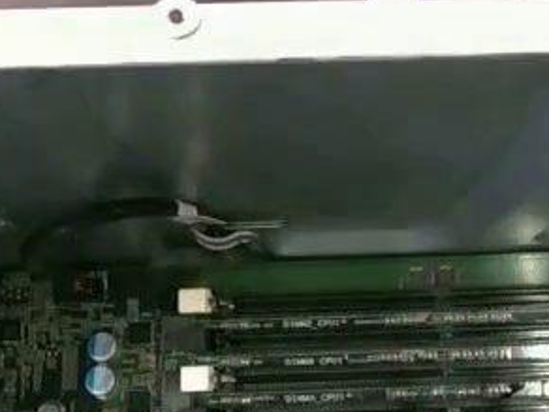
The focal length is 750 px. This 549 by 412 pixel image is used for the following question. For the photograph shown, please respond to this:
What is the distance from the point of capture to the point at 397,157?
15.0 cm

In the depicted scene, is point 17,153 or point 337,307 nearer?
point 17,153

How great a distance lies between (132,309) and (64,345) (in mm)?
21

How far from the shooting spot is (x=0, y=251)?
179 mm

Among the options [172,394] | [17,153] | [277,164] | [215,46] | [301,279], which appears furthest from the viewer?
[301,279]

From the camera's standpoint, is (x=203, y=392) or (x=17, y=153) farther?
(x=203, y=392)

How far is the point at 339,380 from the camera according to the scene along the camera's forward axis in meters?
0.211

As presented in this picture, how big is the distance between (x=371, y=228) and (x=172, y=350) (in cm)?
6.3

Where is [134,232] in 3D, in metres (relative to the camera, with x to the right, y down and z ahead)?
(-0.036, 0.007, 0.191)

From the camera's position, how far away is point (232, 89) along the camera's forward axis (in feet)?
0.378

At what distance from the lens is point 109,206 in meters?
0.163

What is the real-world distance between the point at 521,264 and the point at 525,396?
3.7 centimetres

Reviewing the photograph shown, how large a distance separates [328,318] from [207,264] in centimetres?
3.8

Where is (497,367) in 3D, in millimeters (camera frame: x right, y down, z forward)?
(62, 45, 214)

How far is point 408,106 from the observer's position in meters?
0.125

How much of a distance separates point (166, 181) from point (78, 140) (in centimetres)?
3.2

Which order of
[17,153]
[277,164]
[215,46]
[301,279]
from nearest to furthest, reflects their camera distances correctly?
[215,46], [17,153], [277,164], [301,279]

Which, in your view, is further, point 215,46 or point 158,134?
point 158,134

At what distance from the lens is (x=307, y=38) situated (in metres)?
0.077

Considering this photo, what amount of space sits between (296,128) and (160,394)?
0.351 ft

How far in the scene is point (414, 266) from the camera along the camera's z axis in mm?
221

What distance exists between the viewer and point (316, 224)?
7.83 inches

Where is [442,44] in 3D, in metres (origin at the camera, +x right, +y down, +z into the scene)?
(0.017, -0.017, 0.077)
